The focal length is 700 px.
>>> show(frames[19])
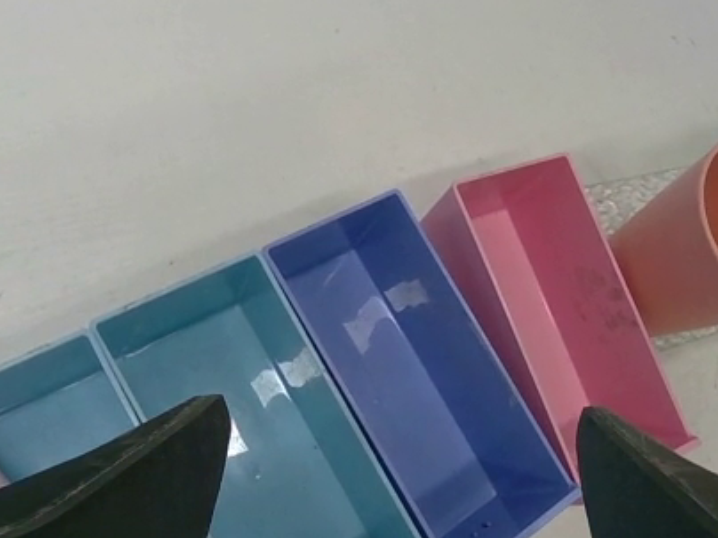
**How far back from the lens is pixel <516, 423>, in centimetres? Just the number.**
32.5

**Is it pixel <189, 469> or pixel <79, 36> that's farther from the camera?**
pixel <79, 36>

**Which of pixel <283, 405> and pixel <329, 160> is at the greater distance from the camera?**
pixel <329, 160>

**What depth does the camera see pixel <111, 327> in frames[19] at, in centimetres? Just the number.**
28.9

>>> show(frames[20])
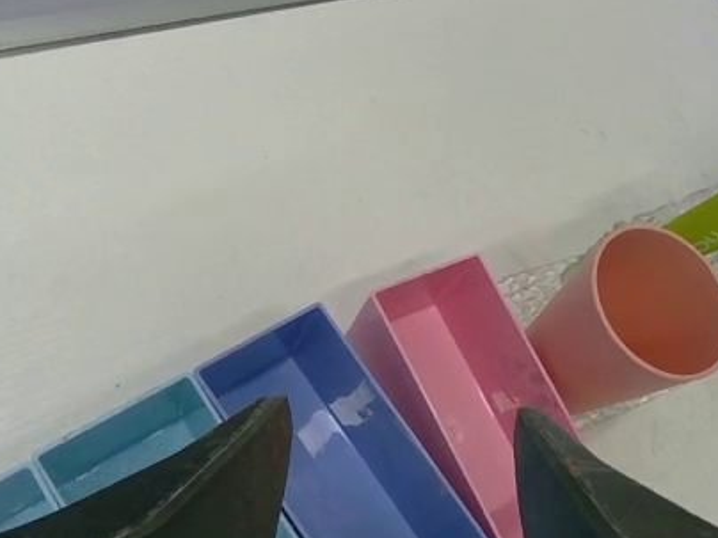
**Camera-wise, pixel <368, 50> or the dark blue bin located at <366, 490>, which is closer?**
dark blue bin located at <366, 490>

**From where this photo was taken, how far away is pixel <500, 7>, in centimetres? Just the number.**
61.0

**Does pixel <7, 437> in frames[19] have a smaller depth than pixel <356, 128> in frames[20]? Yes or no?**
Yes

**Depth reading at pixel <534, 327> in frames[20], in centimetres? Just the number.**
41.0

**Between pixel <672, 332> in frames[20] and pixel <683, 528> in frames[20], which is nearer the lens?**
pixel <683, 528> in frames[20]

